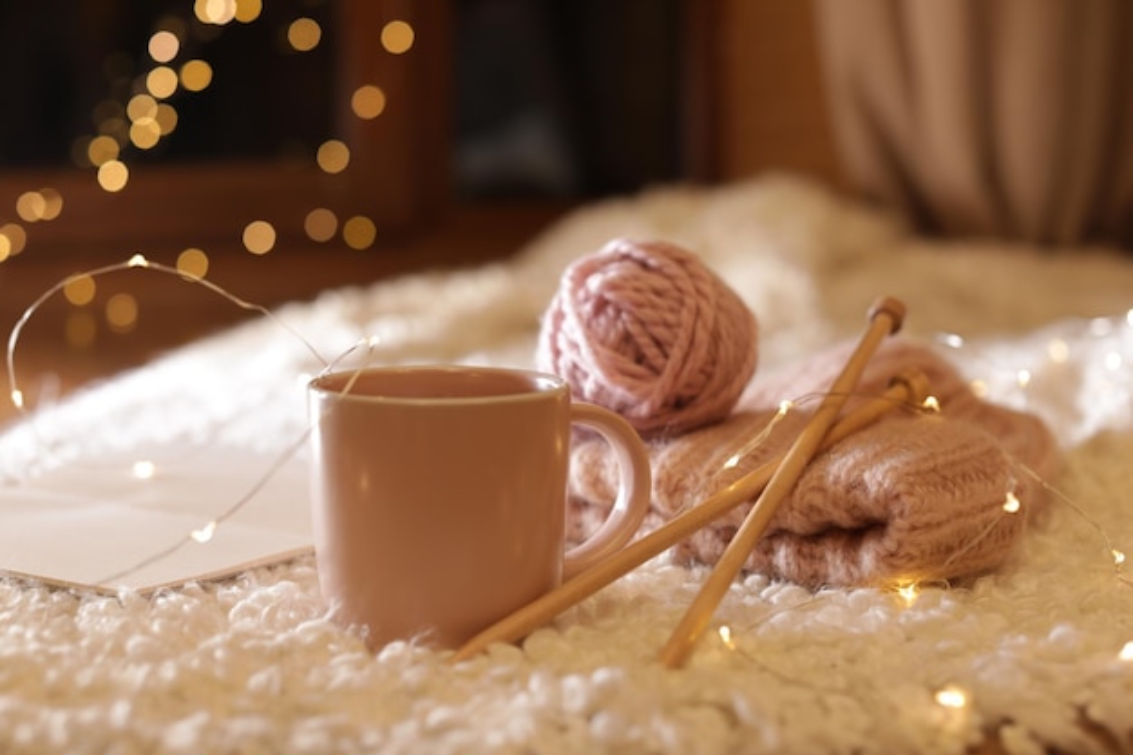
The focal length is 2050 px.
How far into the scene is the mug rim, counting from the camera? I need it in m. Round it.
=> 0.71
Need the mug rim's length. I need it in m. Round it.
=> 0.09
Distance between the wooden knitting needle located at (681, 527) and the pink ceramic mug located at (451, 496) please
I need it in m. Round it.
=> 0.09
